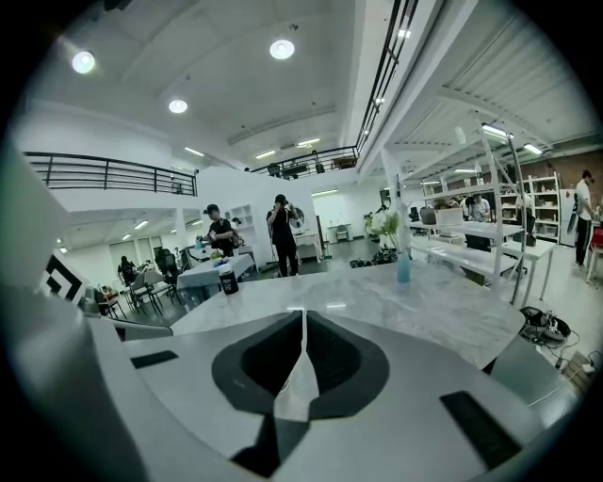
**Question:** From where the camera stands, is point (x=350, y=125) or point (x=285, y=255) closer?
**Answer:** Point (x=285, y=255)

**Question:** From where the camera stands, is point (x=289, y=200) or point (x=330, y=197) closer?
**Answer:** Point (x=289, y=200)

**Question:** From where the camera stands, is point (x=382, y=222) or point (x=204, y=141) closer?
**Answer:** Point (x=382, y=222)

**Question:** If I'm looking through this camera, how far away is point (x=257, y=267)?
**Answer:** 3.79 m

**Question:** Distance, point (x=330, y=197) to point (x=350, y=125)?
**Answer:** 2.94 m

**Question:** what's the real distance point (x=382, y=222) to point (x=285, y=255)
**Answer:** 2.18 m

**Question:** how far away is point (x=257, y=267) from point (x=204, y=141)
**Answer:** 5.43 m

